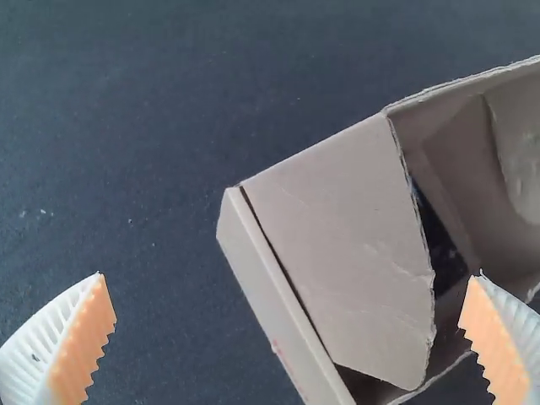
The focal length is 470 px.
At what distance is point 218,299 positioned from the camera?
275mm

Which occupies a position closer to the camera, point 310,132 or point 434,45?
point 310,132

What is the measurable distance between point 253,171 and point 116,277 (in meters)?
0.113

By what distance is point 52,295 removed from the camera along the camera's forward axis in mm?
251

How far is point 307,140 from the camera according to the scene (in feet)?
1.060

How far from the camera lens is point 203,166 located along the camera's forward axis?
0.301m

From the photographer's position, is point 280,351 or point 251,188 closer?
point 251,188

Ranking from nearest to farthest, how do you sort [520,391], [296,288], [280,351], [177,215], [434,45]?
[520,391]
[296,288]
[280,351]
[177,215]
[434,45]

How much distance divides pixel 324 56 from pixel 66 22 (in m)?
0.221

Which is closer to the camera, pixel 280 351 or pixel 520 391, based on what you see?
pixel 520 391

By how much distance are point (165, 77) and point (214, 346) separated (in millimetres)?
191

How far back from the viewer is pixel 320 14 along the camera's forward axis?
36.7 cm

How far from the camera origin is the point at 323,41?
0.357 metres

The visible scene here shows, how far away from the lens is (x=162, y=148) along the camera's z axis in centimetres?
29.9

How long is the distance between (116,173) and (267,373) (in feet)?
0.523

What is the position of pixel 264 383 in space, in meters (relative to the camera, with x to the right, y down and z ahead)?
(-0.016, 0.104, 0.264)

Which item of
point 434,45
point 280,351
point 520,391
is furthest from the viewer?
point 434,45

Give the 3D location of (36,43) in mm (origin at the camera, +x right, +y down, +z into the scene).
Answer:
(-210, -139, 305)

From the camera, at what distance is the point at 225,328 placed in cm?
27.0

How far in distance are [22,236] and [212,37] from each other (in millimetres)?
206

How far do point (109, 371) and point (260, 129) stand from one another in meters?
0.191

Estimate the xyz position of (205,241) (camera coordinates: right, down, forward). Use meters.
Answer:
(-0.053, 0.019, 0.285)

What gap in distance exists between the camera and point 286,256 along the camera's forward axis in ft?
0.637
